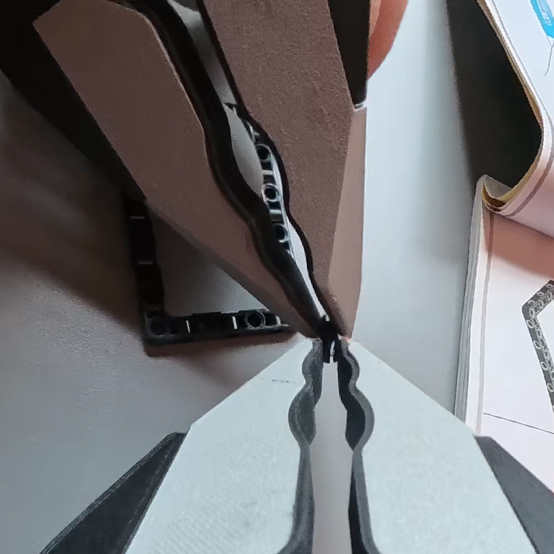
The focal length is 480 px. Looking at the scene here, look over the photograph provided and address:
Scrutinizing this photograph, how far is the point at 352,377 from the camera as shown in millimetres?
114

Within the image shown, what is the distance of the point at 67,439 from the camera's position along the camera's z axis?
0.143 metres

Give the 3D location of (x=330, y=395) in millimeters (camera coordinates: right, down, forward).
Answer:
(21, 46, 173)

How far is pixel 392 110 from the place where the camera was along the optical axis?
0.241 meters

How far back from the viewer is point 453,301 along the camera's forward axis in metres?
0.210

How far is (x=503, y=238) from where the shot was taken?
0.225 meters

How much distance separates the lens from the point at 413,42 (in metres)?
0.264

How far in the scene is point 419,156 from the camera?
0.774 feet

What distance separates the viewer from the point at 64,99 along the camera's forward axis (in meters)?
0.133

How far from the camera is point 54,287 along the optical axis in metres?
0.162
